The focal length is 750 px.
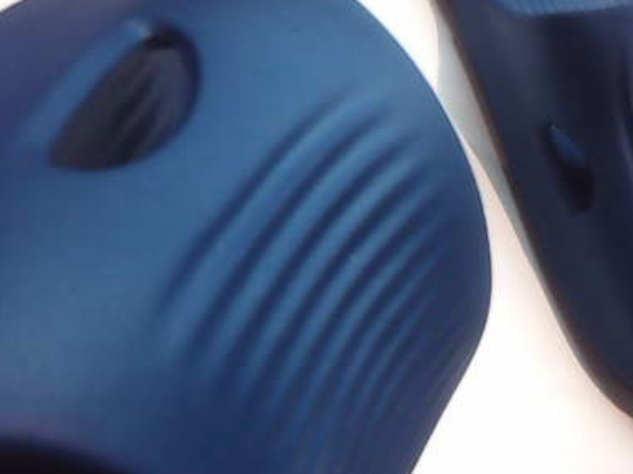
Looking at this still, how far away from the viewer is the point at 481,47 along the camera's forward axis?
1.001 feet

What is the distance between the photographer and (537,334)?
0.906ft

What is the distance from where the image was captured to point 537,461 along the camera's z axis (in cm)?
25.3

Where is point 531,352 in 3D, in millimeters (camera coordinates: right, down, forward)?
(79, 43, 272)

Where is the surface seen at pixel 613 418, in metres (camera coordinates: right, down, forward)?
(0.109, 0.066, 0.267)

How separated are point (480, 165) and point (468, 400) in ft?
0.331

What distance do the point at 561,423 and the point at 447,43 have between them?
171mm

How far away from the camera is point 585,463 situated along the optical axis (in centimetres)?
25.6

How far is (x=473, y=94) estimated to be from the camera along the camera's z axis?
1.058ft

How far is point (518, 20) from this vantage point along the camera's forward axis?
0.282 meters

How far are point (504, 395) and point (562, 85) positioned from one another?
0.111m

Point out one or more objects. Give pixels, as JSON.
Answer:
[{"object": "held slipper", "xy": [149, 312]}]

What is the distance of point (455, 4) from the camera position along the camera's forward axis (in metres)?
0.323

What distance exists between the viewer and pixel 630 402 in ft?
0.890
